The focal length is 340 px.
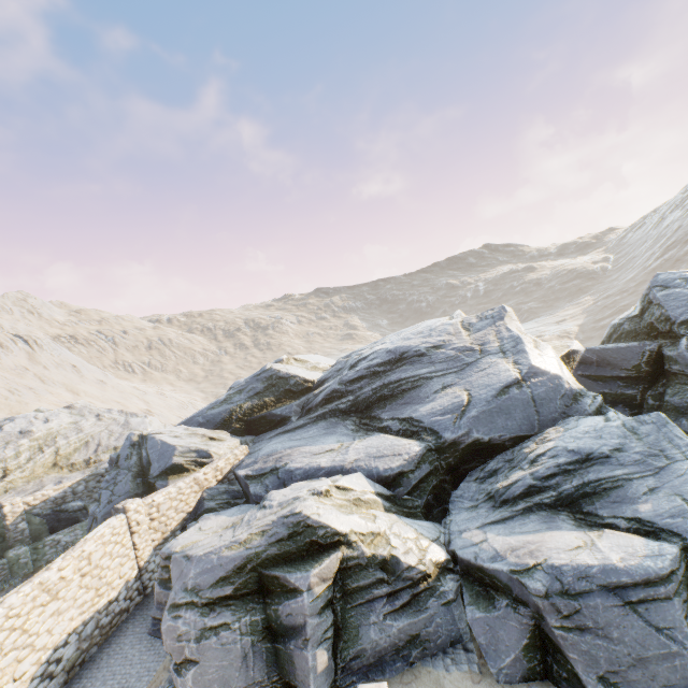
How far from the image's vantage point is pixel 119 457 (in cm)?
1741

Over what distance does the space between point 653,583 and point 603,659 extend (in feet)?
5.24

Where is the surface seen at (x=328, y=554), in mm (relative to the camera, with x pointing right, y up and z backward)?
(-366, -4940, -8086)

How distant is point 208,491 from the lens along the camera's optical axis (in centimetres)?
1497

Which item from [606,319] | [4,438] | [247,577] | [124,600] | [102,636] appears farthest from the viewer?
[606,319]

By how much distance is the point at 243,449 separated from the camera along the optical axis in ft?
56.9

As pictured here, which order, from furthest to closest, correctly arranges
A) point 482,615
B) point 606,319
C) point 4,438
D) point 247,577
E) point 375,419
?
point 606,319 → point 4,438 → point 375,419 → point 247,577 → point 482,615

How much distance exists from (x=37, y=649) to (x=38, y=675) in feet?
1.89

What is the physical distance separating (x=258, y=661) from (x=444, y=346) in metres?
13.5

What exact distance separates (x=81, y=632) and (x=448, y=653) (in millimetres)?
10070

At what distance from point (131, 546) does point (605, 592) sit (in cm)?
1362

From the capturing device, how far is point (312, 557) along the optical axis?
8094 millimetres

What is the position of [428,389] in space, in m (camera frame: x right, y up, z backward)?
(3.66, -1.98, -14.91)

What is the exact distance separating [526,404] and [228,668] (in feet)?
36.0

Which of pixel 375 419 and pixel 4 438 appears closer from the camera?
pixel 375 419

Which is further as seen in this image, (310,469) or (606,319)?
(606,319)

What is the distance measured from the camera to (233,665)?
7215mm

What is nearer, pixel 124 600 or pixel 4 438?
pixel 124 600

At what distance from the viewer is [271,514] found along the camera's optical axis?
30.8ft

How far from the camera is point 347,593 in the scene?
8.06m

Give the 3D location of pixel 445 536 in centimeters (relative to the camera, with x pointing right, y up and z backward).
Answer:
(284, -539, -960)

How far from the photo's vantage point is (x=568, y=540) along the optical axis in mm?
7438

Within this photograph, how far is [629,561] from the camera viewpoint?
6.34 metres
